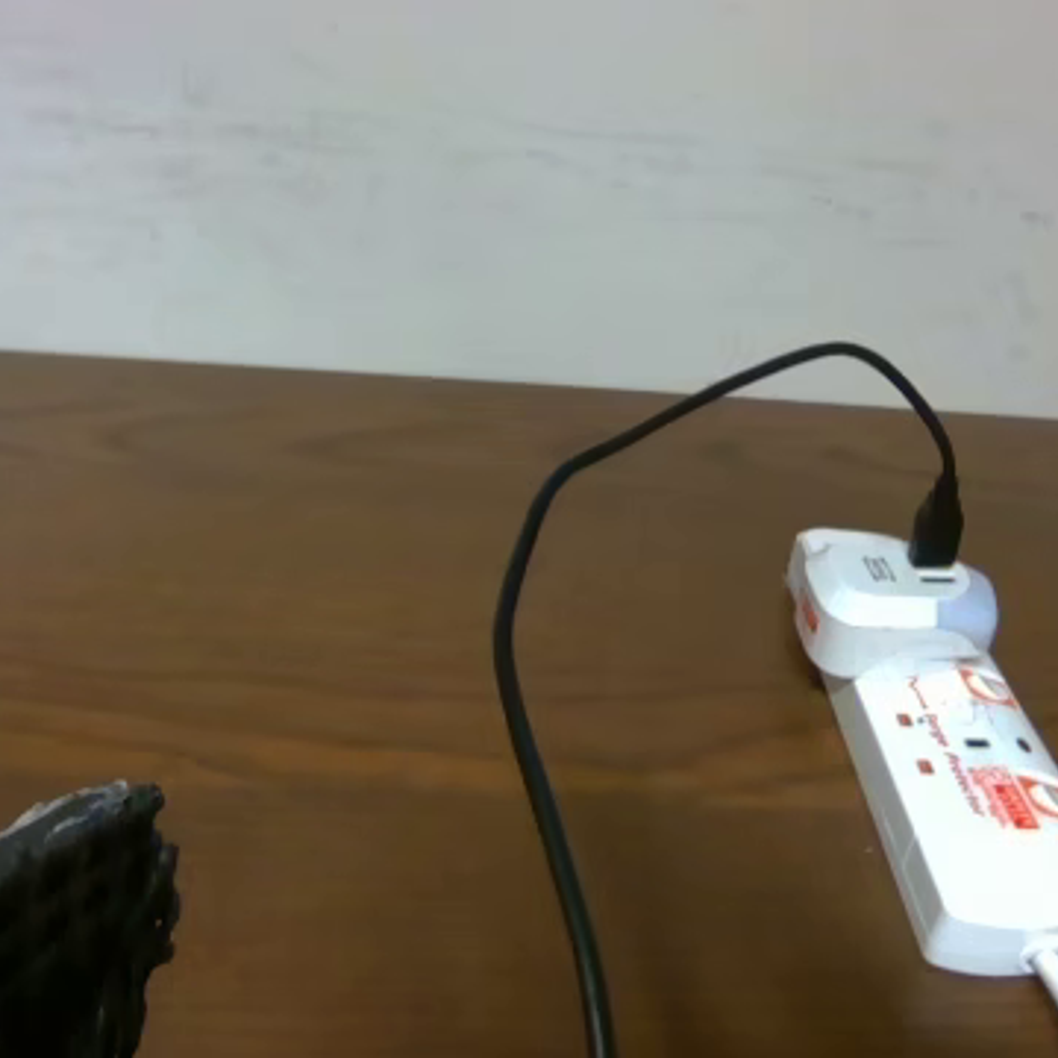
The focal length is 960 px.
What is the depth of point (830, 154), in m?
0.559
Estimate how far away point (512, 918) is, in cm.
28.2
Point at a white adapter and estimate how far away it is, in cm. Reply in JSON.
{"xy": [983, 821], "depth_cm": 30.0}
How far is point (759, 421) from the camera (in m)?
0.611
